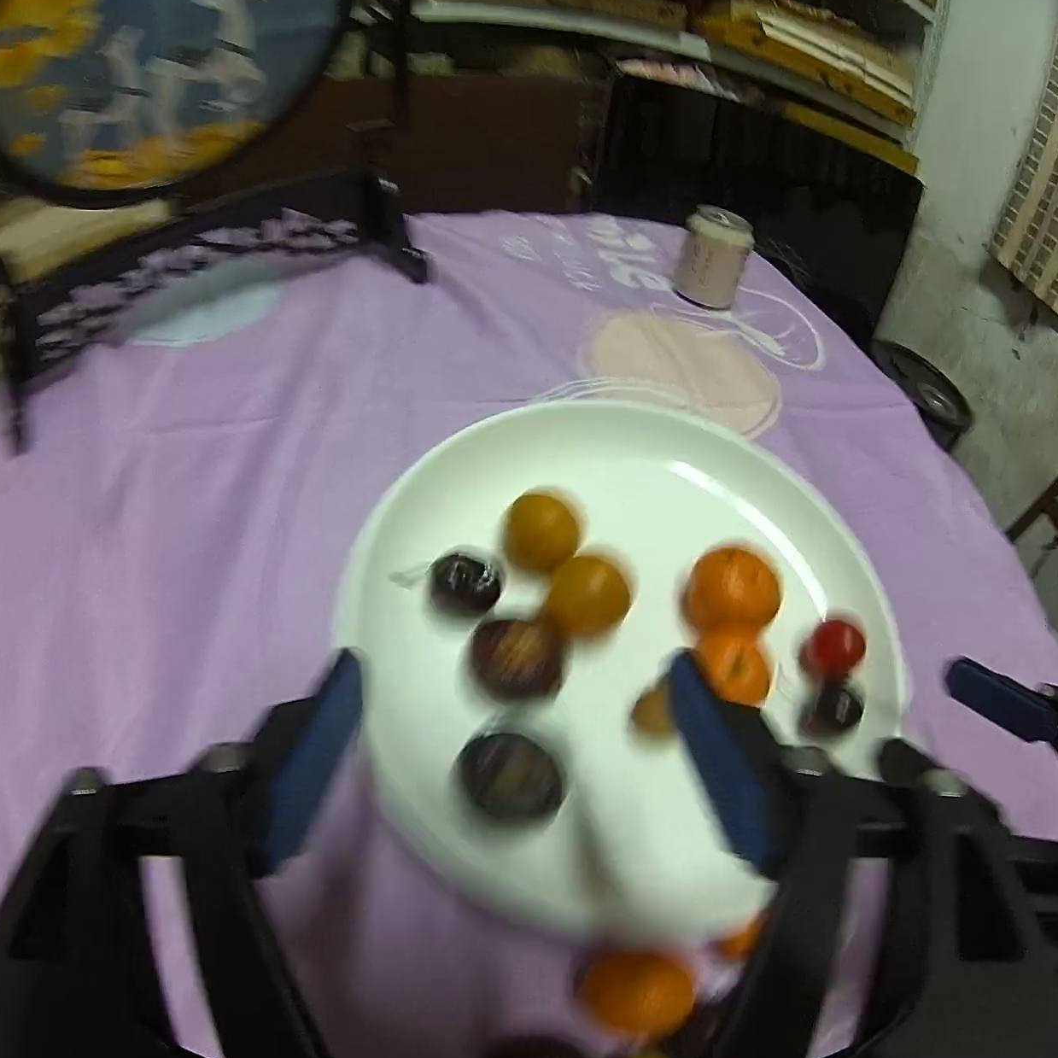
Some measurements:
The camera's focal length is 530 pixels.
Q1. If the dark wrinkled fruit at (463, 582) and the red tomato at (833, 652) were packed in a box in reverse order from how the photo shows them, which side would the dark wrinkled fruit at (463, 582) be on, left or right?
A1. right

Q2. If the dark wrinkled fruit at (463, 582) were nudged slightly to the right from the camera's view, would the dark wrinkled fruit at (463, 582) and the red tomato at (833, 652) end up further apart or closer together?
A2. closer together

